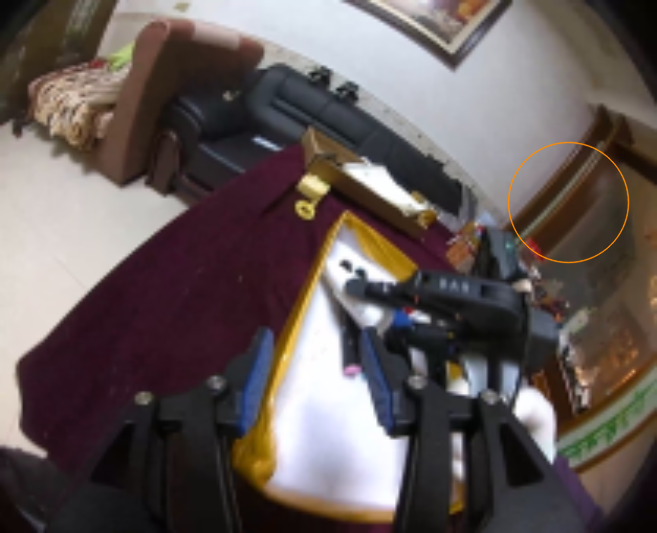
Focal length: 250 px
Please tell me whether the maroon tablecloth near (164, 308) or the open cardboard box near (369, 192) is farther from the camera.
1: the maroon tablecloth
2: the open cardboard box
2: the open cardboard box
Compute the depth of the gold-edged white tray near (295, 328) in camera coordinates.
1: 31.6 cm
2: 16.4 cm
2: 16.4 cm
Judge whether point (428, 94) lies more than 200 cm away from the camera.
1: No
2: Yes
1: No
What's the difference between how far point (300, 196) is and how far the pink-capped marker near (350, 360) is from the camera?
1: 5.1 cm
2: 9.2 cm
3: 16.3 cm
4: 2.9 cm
3: 16.3 cm
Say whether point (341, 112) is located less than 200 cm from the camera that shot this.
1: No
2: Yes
2: Yes
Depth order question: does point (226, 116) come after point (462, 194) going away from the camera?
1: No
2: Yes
1: No
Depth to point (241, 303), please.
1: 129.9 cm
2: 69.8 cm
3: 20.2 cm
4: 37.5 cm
3: 20.2 cm
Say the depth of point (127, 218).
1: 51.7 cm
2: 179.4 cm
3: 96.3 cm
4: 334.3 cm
3: 96.3 cm
